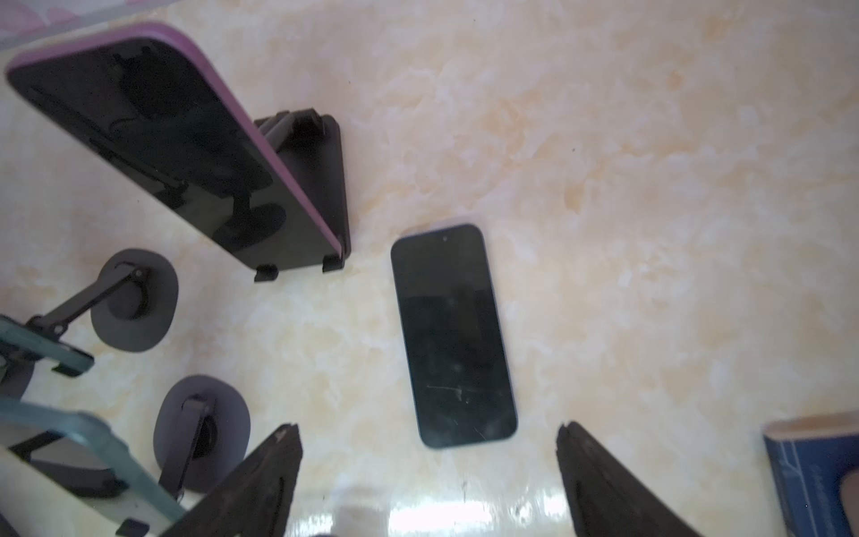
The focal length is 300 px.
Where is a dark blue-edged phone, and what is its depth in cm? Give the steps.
Pixel: (453, 334)
Edges: (405, 346), (500, 328)
Size in pixels = sqrt((500 - 405)**2 + (346 - 328)**2) = 97 px
Actual size ~ 7.0 cm
Depth = focal length * actual size / size in pixels = 300 * 7.0 / 97 = 21.6 cm
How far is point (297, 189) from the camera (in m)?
0.165
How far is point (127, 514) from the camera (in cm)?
19.3
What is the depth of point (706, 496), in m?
0.199
